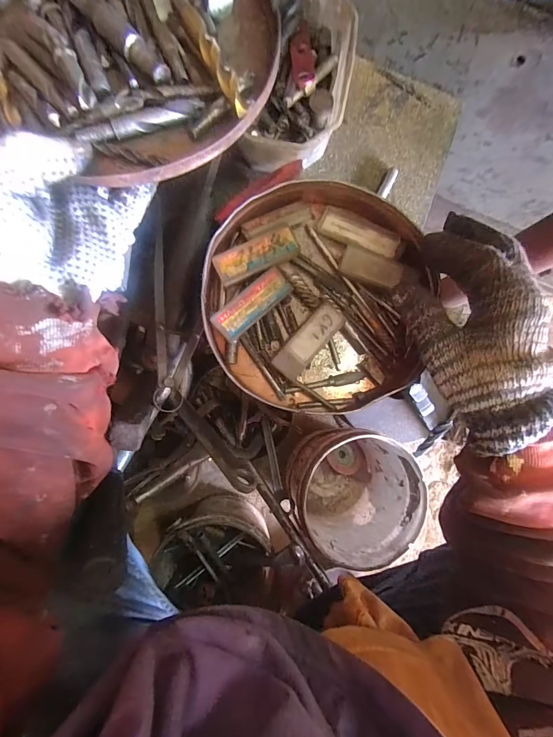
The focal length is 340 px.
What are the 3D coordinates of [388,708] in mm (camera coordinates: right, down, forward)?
(63, 193, 194)

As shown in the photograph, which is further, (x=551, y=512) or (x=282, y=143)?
(x=282, y=143)

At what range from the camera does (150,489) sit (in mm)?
491

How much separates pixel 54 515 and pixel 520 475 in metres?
0.323

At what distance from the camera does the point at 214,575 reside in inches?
20.02

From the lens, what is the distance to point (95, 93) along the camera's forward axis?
0.710 ft

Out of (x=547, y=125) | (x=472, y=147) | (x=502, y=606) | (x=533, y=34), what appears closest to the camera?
(x=502, y=606)

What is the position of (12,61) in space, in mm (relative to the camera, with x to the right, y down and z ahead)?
(-177, -206, 230)

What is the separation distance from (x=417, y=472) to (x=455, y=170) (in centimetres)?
45.5

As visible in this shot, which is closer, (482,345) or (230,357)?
(482,345)

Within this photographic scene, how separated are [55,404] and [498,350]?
0.295m

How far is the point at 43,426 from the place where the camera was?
21.7 cm

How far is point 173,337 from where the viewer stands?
1.158 feet

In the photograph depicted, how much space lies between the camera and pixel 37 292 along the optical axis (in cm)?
19.3

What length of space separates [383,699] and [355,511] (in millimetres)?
479

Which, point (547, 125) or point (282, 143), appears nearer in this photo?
point (282, 143)

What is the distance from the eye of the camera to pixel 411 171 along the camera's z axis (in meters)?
0.396

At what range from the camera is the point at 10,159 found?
18.7 centimetres

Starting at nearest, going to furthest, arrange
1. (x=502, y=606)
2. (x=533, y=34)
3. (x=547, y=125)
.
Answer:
(x=502, y=606) → (x=533, y=34) → (x=547, y=125)

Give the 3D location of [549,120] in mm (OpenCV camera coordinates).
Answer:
(309, -281, 388)

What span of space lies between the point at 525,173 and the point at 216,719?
2.154 ft

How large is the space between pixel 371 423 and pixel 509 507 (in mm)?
382

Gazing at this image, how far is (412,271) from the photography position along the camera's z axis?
31.6 centimetres
